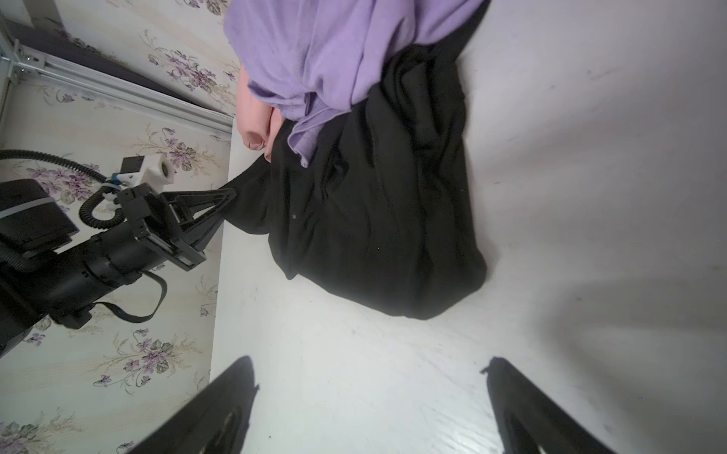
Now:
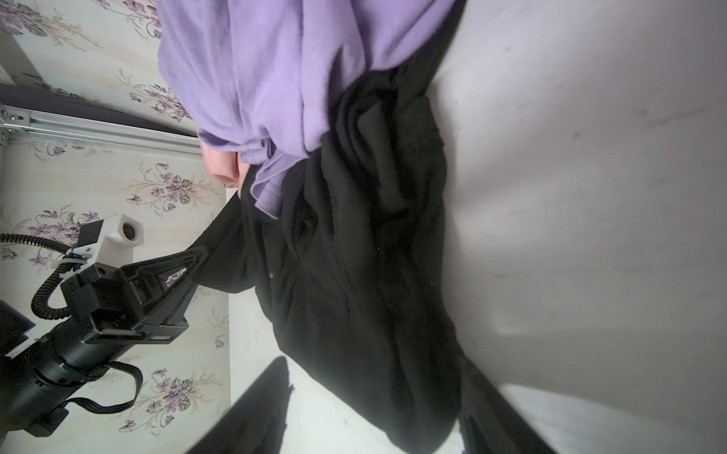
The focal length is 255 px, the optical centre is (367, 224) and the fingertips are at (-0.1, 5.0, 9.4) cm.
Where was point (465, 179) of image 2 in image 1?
[478, 123]
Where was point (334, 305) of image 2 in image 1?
[357, 231]
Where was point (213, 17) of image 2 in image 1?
out of view
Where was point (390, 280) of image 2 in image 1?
[427, 186]
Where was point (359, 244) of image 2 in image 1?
[401, 164]
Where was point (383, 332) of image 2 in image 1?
[414, 225]
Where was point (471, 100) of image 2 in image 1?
[487, 68]
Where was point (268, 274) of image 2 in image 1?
[289, 217]
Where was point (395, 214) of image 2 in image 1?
[428, 143]
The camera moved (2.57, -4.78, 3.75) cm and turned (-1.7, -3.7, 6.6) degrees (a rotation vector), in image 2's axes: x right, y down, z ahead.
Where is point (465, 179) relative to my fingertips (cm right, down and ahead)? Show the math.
In image 1: (478, 123)
Lens distortion: small
With the camera's turn undone = (478, 123) rotated by (1.7, 3.7, -6.6) degrees = (486, 97)
Disparity in y = 97 − 179 = -82 px
Pixels from centre = 97 − 224 = -127 px
Depth = (focal length × move down − pixels from centre × move ahead) / disparity = (255 × (-4.78) − (-127) × 3.75) / (-82) = (-1218.9 − (-476.25)) / (-82) = -742.65 / (-82) = 9.1 cm
Right of the camera = (x − centre x) × depth / focal length = (465 − 367) × 9.1 / 255 = 3.5 cm
Down from the camera = (y − centre y) × depth / focal length = (179 − 224) × 9.1 / 255 = -1.6 cm
From the fingertips = (right, down, depth) − fingertips = (3.5, -1.6, 9.1) − (-0.1, 5.0, 9.4) = (3.6, -6.6, -0.3) cm
Between the fingers? no
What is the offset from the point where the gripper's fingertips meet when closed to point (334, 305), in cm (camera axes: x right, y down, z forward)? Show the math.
In image 1: (357, 231)
Lens distortion: small
With the camera's turn undone = (357, 231) rotated by (1.7, 3.7, -6.6) degrees = (374, 224)
Disparity in y = 224 − 305 = -81 px
Pixels from centre = 224 − 224 = 0 px
Depth = (focal length × move down − pixels from centre × move ahead) / disparity = (255 × (-4.78) − 0 × 3.75) / (-81) = (-1218.9 − 0) / (-81) = -1218.9 / (-81) = 15.0 cm
Right of the camera ≈ -2.0 cm
Down from the camera ≈ 4.5 cm
From the fingertips = (right, down, depth) − fingertips = (-2.0, 4.5, 15.0) − (-0.1, 5.0, 9.4) = (-1.9, -0.5, 5.6) cm
Between the fingers? no
